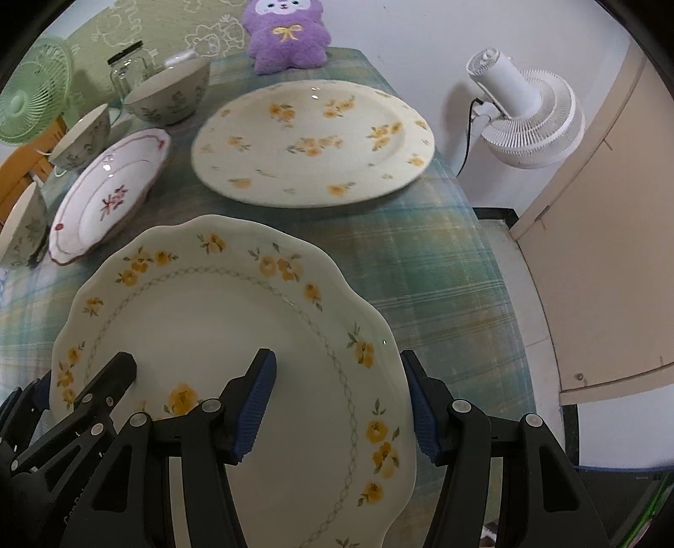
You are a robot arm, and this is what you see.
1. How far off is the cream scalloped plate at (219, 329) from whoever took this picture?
0.129 metres.
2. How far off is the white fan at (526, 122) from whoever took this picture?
0.336 metres.
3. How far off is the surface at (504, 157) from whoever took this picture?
0.422 metres.
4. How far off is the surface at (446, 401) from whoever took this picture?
0.078 metres.
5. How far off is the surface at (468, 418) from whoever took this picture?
0.067 metres.
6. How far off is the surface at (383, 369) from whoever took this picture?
0.098 metres.
